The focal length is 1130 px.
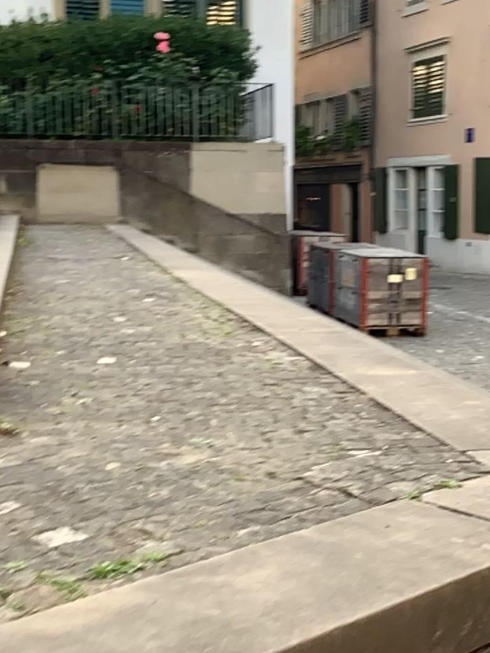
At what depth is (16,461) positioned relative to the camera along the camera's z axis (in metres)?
2.64

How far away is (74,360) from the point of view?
3832mm

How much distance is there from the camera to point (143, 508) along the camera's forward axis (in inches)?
91.2

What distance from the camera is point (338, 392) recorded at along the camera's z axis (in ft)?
11.1

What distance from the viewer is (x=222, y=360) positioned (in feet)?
12.8

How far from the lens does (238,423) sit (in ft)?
9.80

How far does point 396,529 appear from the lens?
6.97 feet
